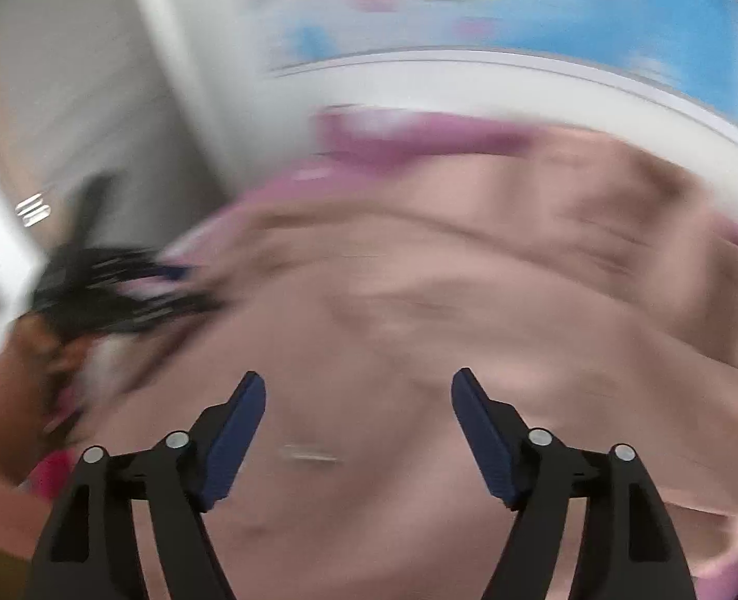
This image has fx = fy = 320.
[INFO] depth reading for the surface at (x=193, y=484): 6.0 cm
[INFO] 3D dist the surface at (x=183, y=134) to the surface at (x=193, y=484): 145.0 cm
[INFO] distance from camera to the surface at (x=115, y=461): 6.1 cm
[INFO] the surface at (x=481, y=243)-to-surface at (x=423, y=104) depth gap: 7.9 cm
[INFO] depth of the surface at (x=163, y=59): 83.0 cm
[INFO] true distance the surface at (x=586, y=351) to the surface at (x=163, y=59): 154.7 cm
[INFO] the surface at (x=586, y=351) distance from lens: 16.9 cm
